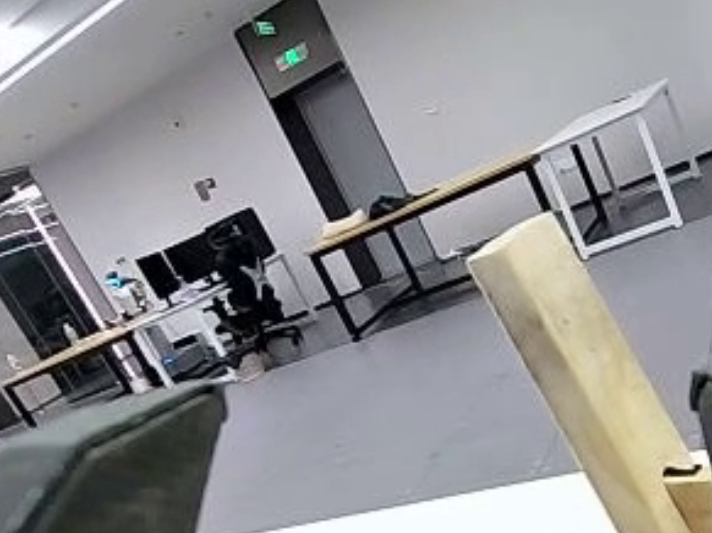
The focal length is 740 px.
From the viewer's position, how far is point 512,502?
1.644 feet

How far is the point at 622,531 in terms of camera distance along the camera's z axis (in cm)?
20.8

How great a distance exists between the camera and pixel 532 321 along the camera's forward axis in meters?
0.211

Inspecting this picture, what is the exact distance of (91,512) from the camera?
71 millimetres

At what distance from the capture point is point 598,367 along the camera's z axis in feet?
0.688
